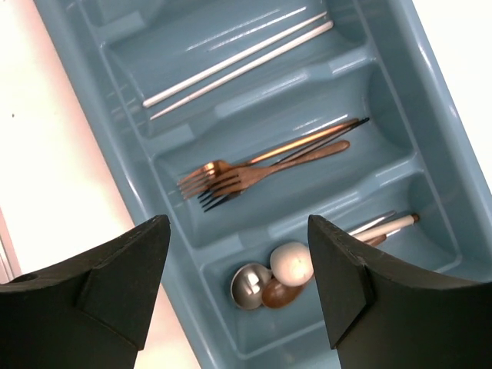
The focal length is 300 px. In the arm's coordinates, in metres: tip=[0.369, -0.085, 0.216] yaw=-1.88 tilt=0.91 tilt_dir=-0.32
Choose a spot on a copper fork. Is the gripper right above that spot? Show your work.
Copper fork: at (240, 178)
Going straight down, the gripper lands at: (241, 206)
Gap right in the picture ≈ -0.002 m
Gap up in the picture ≈ 0.031 m
Picture right, in the arm's axes = (cos(yaw), sin(yaw)) = (cos(-1.88), sin(-1.88)) = (-0.304, -0.953)
Picture up, in the arm's axes = (-sin(yaw), cos(yaw)) = (0.953, -0.304)
Move = gap right × picture right + gap up × picture up = -0.002 × (-0.304, -0.953) + 0.031 × (0.953, -0.304) = (0.030, -0.008) m
New position = tip + move = (0.369, -0.085) + (0.030, -0.008) = (0.399, -0.093) m
Length of the move = √(0.030² + (-0.008)²) = 0.031 m
Lined up (within 0.02 m)? 0.031 ≥ 0.02, so no
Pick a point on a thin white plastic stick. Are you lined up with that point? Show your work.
Thin white plastic stick: at (310, 34)
Going straight down, the gripper lands at: (241, 206)
Gap right in the picture ≈ 0.080 m
Gap up in the picture ≈ 0.193 m
Picture right, in the arm's axes = (cos(yaw), sin(yaw)) = (cos(-1.88), sin(-1.88)) = (-0.304, -0.953)
Picture up, in the arm's axes = (-sin(yaw), cos(yaw)) = (0.953, -0.304)
Move = gap right × picture right + gap up × picture up = 0.080 × (-0.304, -0.953) + 0.193 × (0.953, -0.304) = (0.160, -0.135) m
New position = tip + move = (0.369, -0.085) + (0.160, -0.135) = (0.529, -0.220) m
Length of the move = √(0.160² + (-0.135)²) = 0.209 m
Lined up (within 0.02 m)? 0.209 ≥ 0.02, so no
